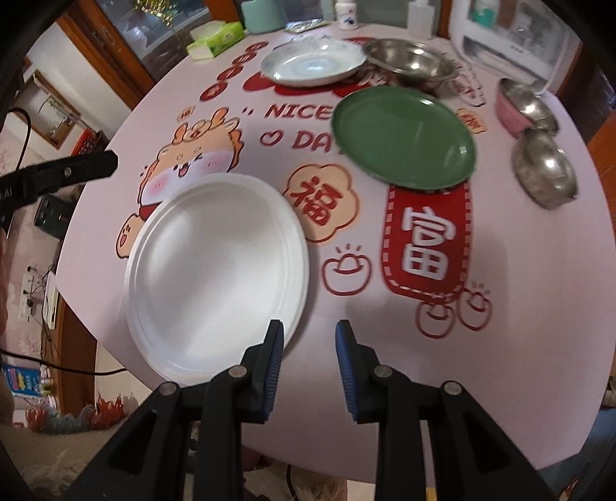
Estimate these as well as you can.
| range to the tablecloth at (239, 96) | 0.302 m |
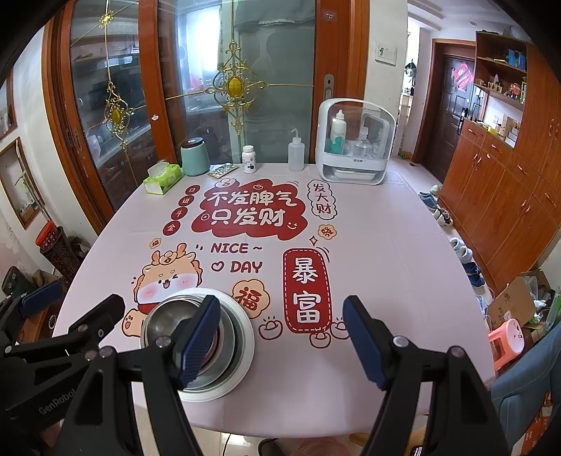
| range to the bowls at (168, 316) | 0.293 m |
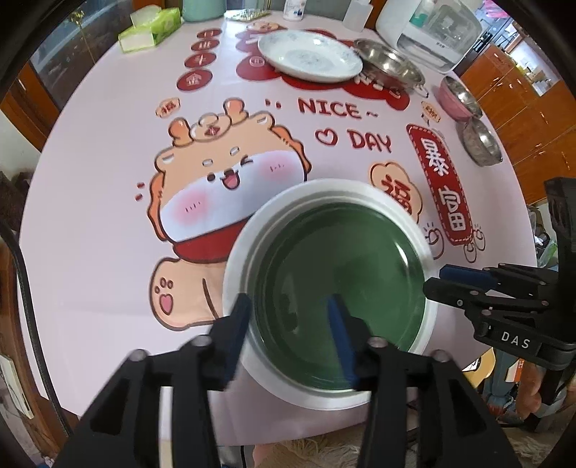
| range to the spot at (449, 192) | 0.269 m |
